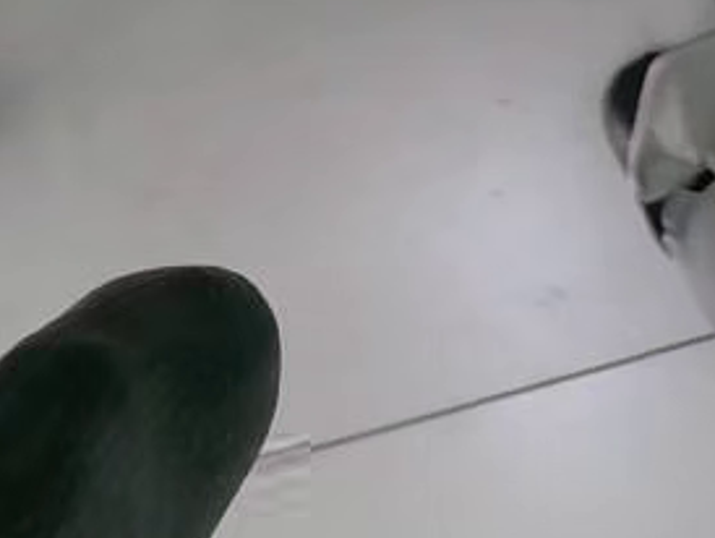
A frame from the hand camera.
[request] Determine the distance from point (48,372) to point (638,27).
Options: 0.540 metres | 0.305 metres
[reply] 0.540 metres
[request] Tell me the distance from the camera to point (48,372).
Options: 0.162 metres | 0.075 metres | 0.349 metres
[reply] 0.075 metres
[request] Can you estimate how far point (11,118) is from point (63,340)?
Options: 0.624 metres | 1.023 metres
[reply] 0.624 metres
